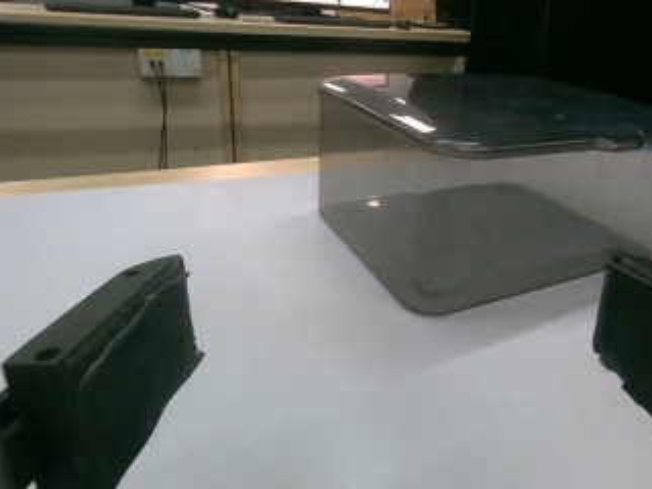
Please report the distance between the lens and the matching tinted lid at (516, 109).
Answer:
I'd estimate 258 millimeters.
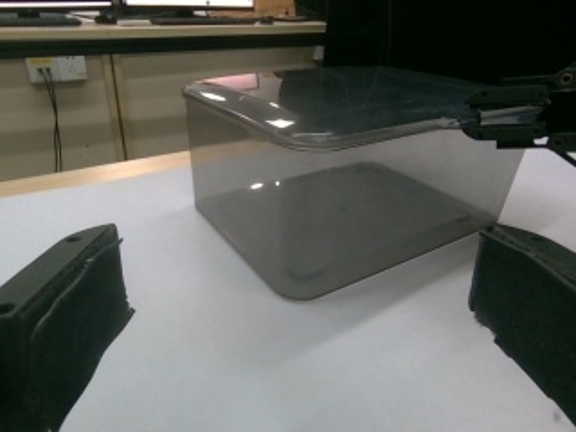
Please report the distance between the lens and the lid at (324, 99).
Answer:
I'd estimate 256 millimeters.
